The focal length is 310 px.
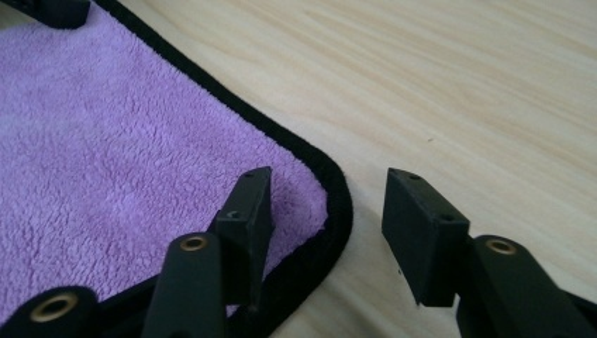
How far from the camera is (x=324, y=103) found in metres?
0.144

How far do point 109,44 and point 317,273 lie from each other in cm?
15.4

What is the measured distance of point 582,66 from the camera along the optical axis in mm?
148

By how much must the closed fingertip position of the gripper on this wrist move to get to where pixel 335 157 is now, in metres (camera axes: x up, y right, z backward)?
(0.011, 0.007, -0.017)

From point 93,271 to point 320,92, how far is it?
0.114 metres

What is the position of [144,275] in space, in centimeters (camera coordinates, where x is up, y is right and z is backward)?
(-3.0, -4.3, -8.4)

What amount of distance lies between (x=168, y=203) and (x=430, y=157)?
4.00 inches

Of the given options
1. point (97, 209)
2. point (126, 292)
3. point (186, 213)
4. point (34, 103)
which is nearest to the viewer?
point (126, 292)

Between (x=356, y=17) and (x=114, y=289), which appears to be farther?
(x=356, y=17)

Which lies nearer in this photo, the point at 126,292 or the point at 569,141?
the point at 126,292

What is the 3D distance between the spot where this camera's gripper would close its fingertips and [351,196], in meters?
0.014

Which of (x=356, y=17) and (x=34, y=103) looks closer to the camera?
(x=34, y=103)

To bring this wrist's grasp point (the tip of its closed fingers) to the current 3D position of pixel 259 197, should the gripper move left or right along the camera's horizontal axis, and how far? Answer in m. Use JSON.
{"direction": "left", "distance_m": 0.019}

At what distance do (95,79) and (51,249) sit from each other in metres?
0.083

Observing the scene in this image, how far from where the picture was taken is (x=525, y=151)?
0.415 feet

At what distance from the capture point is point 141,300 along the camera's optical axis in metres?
0.063

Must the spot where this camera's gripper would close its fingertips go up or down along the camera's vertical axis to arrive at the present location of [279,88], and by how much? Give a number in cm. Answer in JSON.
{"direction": "up", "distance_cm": 4.6}

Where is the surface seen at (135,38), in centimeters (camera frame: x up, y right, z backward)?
(6.8, -8.5, -16.0)

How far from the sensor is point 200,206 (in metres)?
0.094

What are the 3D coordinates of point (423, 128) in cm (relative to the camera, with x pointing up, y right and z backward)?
(1.8, 5.5, -13.4)

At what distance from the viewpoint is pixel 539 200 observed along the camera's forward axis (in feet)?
0.379

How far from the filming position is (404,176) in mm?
86

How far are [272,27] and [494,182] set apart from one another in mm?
136

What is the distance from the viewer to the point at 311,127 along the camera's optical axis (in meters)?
0.137

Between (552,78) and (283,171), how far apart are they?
139 millimetres

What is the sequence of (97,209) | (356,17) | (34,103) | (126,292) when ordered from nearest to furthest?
(126,292) < (97,209) < (34,103) < (356,17)

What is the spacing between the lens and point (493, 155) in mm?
126
